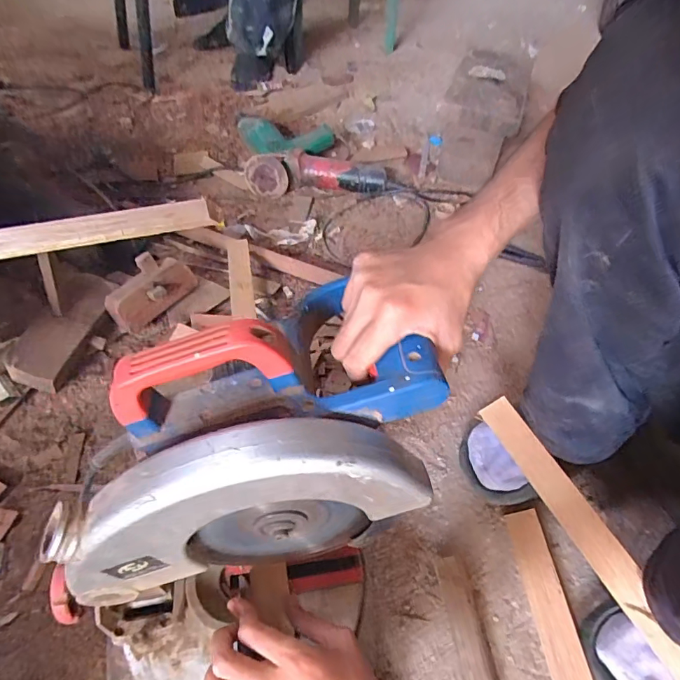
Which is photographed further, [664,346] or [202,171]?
[202,171]

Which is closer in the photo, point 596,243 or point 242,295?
point 596,243

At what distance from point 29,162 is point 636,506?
3.883 ft

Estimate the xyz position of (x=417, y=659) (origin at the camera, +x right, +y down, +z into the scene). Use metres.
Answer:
(0.077, 0.310, 0.432)

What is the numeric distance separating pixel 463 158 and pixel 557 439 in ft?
2.442

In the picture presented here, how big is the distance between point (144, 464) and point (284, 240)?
2.111ft

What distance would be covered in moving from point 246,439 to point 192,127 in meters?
1.115

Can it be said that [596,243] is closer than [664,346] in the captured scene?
Yes

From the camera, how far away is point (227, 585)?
435 millimetres

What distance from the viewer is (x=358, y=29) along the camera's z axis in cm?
174.6

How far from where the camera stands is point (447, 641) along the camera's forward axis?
44.2cm

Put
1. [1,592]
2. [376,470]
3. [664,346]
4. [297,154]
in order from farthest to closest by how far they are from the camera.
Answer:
[297,154] > [1,592] > [664,346] > [376,470]

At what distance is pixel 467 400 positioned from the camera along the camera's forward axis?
2.127 ft

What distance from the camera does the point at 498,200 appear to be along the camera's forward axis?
35.8cm

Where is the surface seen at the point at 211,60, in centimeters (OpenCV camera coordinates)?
(-36.5, -80.4, 139.6)

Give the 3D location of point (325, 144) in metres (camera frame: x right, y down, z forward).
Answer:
(-0.027, -0.439, 1.074)

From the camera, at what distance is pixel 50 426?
0.601m

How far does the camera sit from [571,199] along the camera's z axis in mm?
280

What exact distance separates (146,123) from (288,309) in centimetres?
78.8

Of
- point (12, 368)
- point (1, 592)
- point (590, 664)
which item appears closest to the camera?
point (590, 664)

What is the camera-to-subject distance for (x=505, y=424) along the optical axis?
52.5cm

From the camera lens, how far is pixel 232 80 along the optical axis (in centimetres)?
138.6

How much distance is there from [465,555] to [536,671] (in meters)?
0.119
